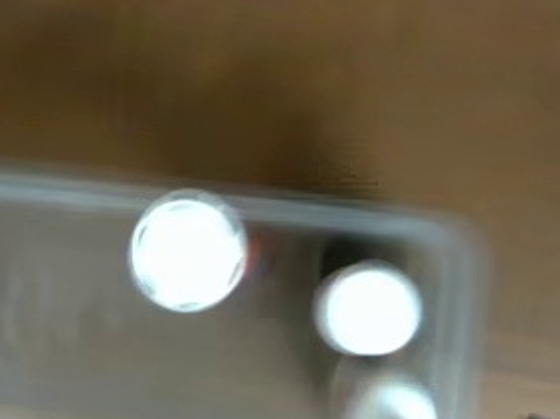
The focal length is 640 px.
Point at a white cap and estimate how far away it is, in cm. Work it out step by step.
Position in the image: (367, 311)
Edge pixels: (315, 308), (420, 308)
Span in pixels = 420 − 315 = 105 px
Real span ≈ 3.6 cm
Depth = focal length × real span ÷ span in pixels = 640 × 3.6 ÷ 105 = 21.9 cm
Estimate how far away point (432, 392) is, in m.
0.334
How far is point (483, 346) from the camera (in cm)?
33.2
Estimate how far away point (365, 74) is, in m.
0.336
